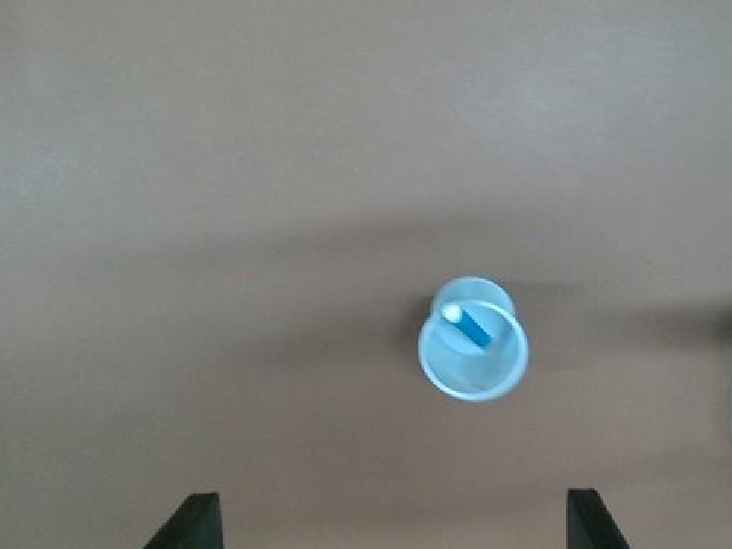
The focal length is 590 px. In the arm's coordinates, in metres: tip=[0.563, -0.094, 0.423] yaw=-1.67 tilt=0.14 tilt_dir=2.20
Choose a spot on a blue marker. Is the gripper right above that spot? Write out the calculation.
Blue marker: pixel (454, 313)
Where the gripper would land: (464, 259)
Offset right in the image ~ -0.003 m
Offset up in the image ~ -0.027 m
Image right, in the arm's axes = (cos(yaw), sin(yaw)) = (cos(-1.67), sin(-1.67)) = (-0.099, -0.995)
Image up, in the arm's axes = (-sin(yaw), cos(yaw)) = (0.995, -0.099)
Move = offset right * image right + offset up * image up = -0.003 * (-0.099, -0.995) + (-0.027) * (0.995, -0.099) = (-0.027, 0.006) m
Goal = tip + move = (0.563, -0.094) + (-0.027, 0.006) = (0.536, -0.088) m
Distance to move = sqrt((-0.027)**2 + 0.006**2) = 0.028 m
Lined up (within 0.02 m)? 0.028 >= 0.02, so no
